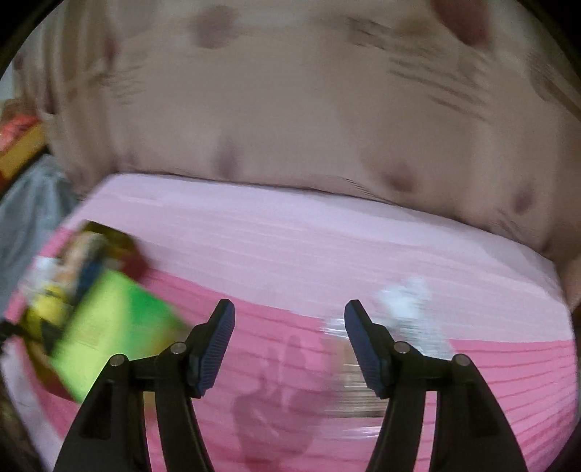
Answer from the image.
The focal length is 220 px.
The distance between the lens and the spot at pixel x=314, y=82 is 23.4 cm.
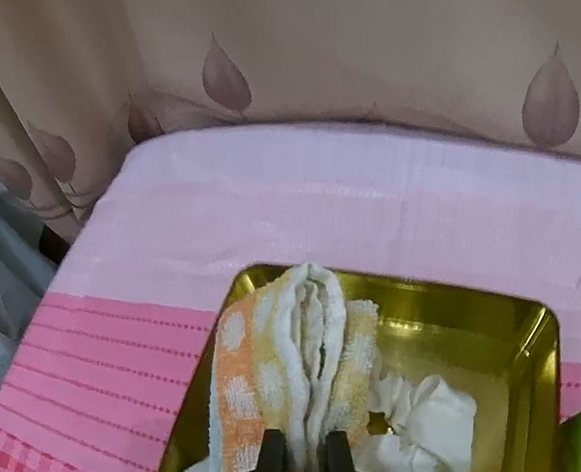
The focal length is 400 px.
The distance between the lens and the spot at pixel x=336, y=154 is 35.0 cm.
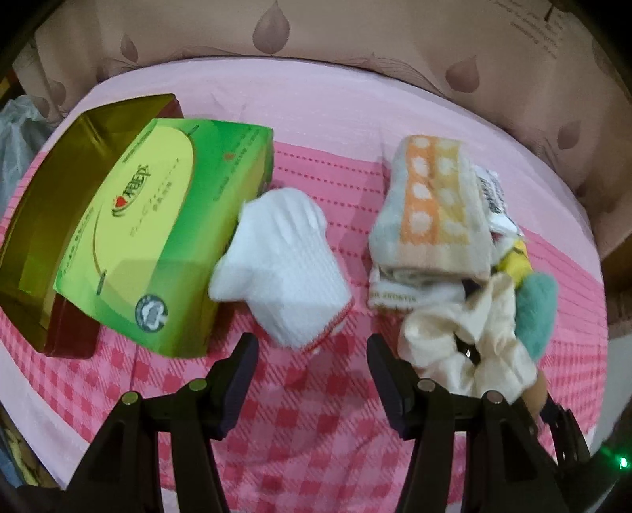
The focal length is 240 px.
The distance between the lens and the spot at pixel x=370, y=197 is 18.8 cm.
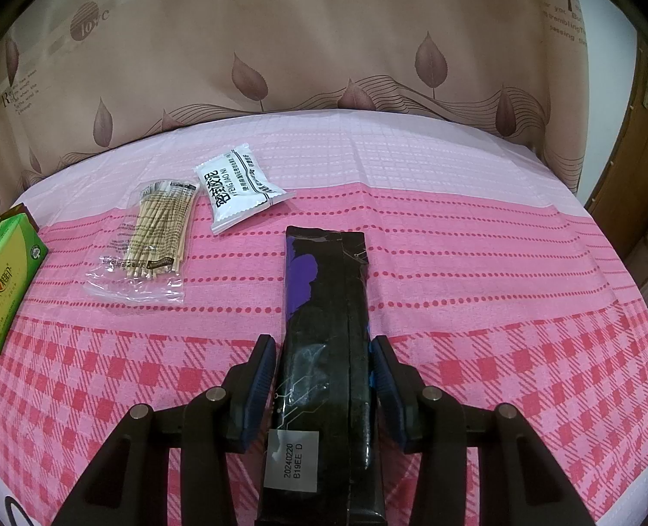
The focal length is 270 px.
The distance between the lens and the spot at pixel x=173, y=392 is 10.3 cm.
